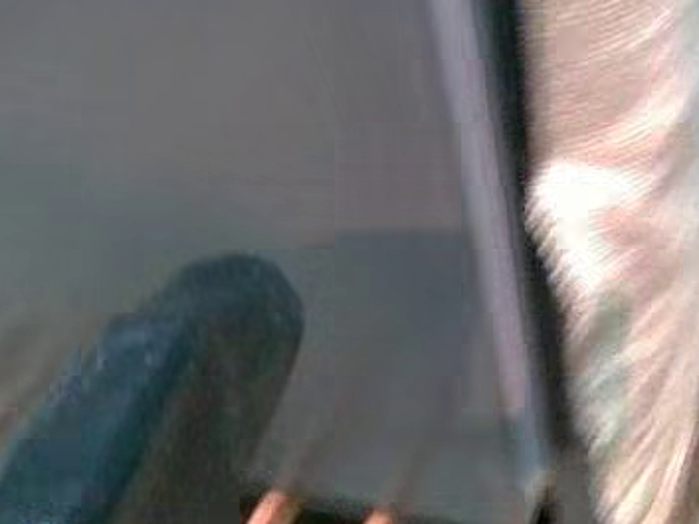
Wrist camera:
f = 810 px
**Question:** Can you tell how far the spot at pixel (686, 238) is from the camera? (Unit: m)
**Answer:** around 0.236 meters

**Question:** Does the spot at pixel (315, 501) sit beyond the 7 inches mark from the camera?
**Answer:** yes

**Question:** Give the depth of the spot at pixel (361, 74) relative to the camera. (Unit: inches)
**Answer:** around 7.2 inches

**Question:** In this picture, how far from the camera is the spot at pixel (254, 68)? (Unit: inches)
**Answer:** around 7.8 inches

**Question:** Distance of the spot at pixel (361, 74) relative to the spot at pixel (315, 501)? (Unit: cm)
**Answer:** around 19.1 centimeters

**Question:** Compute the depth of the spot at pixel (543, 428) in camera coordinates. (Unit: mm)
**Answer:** around 228 millimeters

